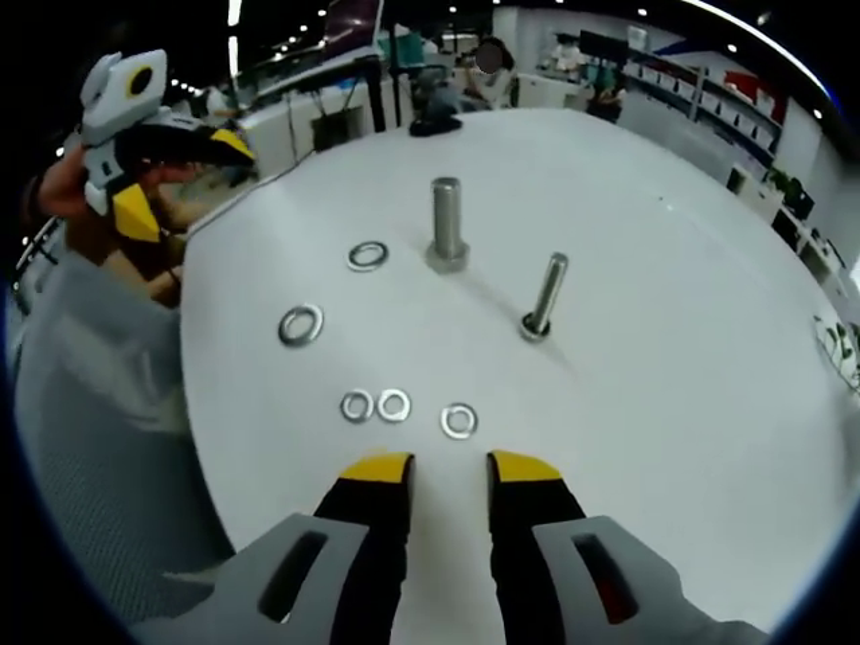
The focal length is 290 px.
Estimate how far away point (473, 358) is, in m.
0.165
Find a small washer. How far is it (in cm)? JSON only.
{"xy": [393, 417], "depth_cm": 14.6}
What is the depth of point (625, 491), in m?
0.111
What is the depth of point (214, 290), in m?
0.217
